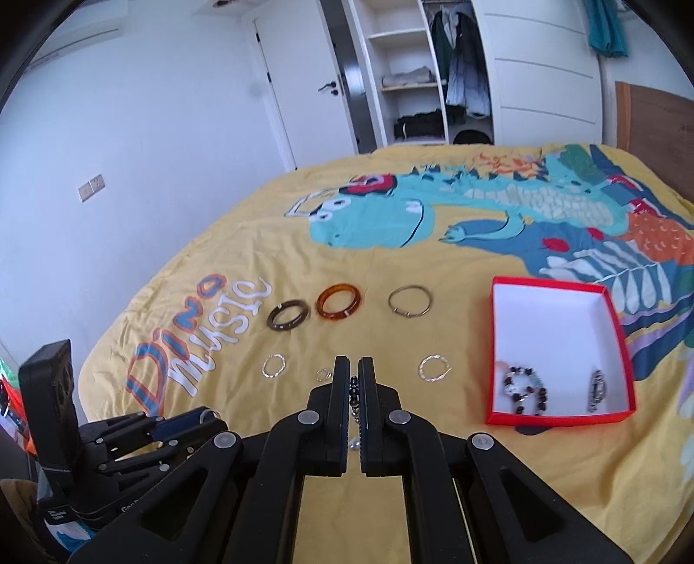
In three-dimensional space, how far apart are the surface at 433,332 and the surface at 563,159?
about 971 mm

what is distance of the surface at 433,332 to the camera
about 360 mm

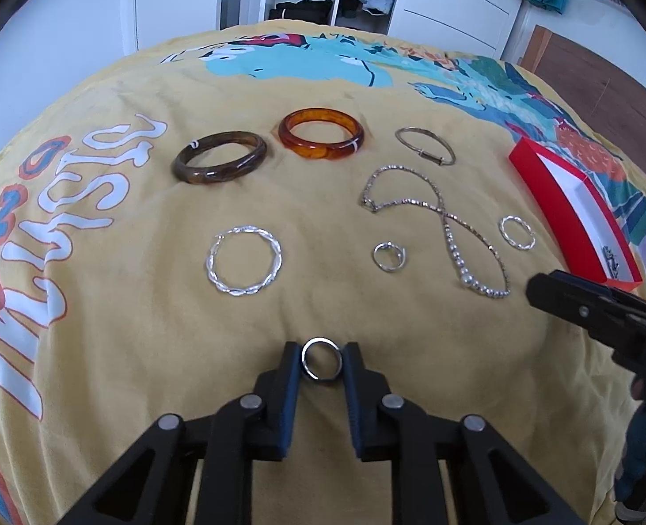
In three-dimensional space, how far apart are the surface at 100,290 and the surface at 286,429?
about 117 mm

what is distance of the surface at 151,356 to the camera
about 95 mm

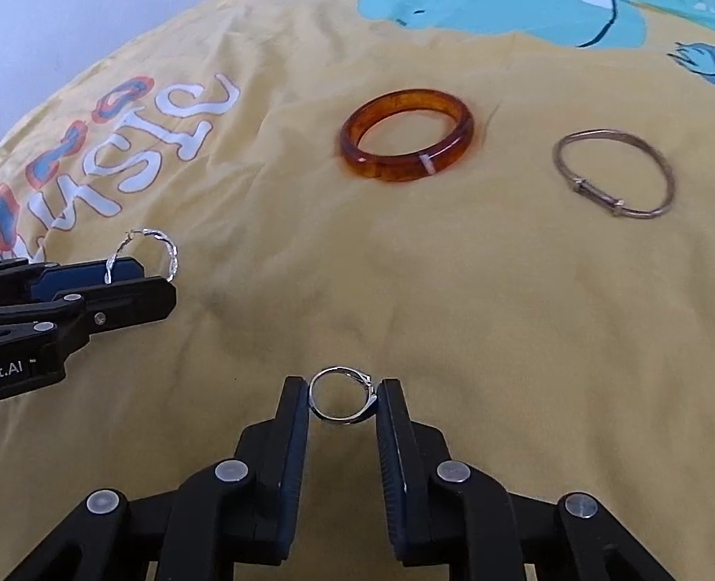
In three-dimensional space, how far apart are the surface at 16,337 and the surface at 168,405?
about 69 mm

what is distance of the surface at 168,405 to the camera
about 148 mm

